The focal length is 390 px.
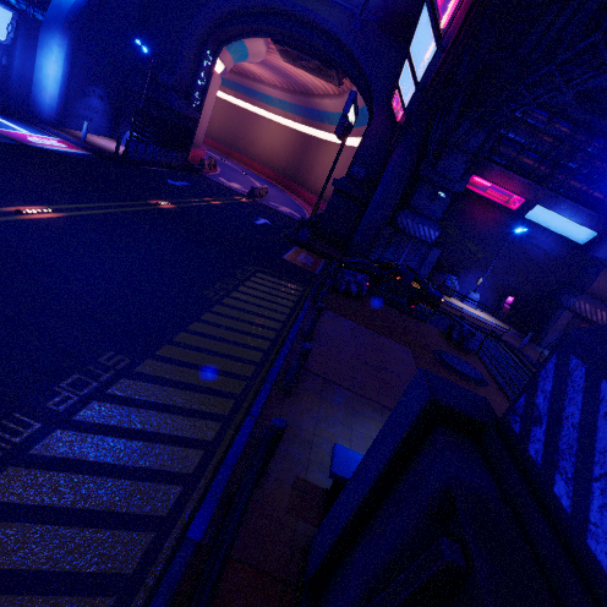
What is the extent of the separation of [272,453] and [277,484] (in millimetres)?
747

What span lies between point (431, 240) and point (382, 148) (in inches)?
273

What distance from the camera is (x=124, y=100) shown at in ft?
91.4

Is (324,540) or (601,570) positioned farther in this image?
(324,540)

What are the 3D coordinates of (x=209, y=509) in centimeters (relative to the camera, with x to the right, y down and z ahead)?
(-112, 247, 449)

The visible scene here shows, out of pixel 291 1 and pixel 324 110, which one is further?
pixel 324 110

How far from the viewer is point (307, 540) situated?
4650 millimetres

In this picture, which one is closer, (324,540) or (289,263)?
(324,540)

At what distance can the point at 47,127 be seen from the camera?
22001 millimetres

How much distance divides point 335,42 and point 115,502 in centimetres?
3103

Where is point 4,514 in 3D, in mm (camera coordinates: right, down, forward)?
(-2963, 2097, 3733)

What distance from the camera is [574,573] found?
6.27 ft

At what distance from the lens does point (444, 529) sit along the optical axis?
224 cm

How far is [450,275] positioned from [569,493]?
90.1 ft

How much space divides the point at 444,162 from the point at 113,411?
2362 cm

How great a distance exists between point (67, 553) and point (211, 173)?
3649 cm

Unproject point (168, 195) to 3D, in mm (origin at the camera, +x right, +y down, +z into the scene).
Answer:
(-6869, -5413, 20398)

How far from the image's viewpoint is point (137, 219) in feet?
47.4

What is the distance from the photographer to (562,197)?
25.9m

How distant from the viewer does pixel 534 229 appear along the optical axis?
27633mm

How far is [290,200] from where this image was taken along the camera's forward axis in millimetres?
45933

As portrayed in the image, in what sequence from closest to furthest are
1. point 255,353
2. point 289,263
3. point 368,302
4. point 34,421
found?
point 34,421, point 255,353, point 368,302, point 289,263

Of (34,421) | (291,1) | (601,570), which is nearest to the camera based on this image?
(601,570)
